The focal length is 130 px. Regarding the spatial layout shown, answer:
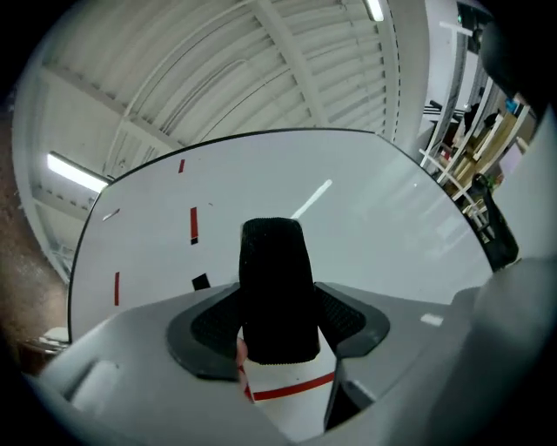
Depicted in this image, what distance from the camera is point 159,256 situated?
144mm

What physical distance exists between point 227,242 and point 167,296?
0.104 metres

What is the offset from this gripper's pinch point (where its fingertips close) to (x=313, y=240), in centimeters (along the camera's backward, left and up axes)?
(-6.0, -3.9, 2.7)

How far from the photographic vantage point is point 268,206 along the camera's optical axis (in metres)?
0.199

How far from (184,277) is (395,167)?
22.48 inches

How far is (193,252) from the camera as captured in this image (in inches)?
6.02

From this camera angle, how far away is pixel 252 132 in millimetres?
367

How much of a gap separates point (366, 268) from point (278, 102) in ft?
5.838

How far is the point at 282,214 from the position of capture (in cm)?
19.2

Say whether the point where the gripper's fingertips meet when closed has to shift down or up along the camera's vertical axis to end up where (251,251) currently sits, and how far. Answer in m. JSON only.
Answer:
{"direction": "up", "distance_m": 0.028}

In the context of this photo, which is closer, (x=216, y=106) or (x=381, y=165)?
(x=381, y=165)

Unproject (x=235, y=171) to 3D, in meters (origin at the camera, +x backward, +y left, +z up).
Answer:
(-0.249, 0.087, 0.100)

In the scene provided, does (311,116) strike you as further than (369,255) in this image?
Yes

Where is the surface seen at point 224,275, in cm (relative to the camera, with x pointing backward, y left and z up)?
(-14.0, 6.3, -6.4)

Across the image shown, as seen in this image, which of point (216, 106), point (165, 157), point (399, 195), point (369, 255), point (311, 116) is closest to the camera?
point (369, 255)

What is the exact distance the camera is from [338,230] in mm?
180

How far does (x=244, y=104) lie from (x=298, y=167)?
1.474m

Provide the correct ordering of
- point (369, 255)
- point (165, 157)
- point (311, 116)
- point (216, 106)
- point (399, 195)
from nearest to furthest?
point (369, 255) → point (399, 195) → point (165, 157) → point (216, 106) → point (311, 116)

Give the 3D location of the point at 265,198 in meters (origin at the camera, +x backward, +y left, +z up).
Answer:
(-0.209, 0.022, 0.036)

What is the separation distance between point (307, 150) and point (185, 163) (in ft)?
1.017

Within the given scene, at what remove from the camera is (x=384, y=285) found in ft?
0.442

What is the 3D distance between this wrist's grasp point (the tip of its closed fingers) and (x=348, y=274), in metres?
0.087

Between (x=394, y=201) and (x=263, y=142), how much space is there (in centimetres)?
35.3

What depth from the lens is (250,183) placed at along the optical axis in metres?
0.228

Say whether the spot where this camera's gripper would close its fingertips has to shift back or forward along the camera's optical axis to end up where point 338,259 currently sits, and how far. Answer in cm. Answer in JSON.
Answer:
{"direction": "forward", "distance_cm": 4.6}

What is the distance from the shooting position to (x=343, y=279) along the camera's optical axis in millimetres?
141

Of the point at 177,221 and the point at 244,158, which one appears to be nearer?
the point at 177,221
